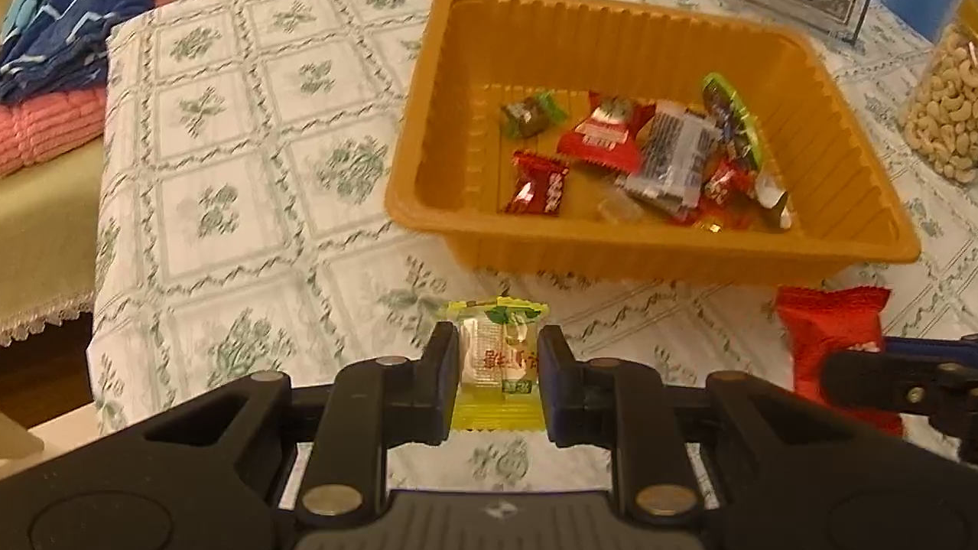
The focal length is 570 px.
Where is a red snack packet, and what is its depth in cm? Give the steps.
Pixel: (542, 178)
Edge pixels: (516, 181), (563, 188)
Size in the image = sqrt((563 - 516)^2 + (188 - 181)^2) = 48 px
Actual size ≈ 2.6 cm
Depth = focal length * actual size / size in the image = 570 * 2.6 / 48 = 30.9 cm
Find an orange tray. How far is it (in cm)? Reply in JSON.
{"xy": [491, 47], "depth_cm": 38.2}
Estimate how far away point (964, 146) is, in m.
0.355
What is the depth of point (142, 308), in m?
0.252
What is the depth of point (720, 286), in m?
0.295
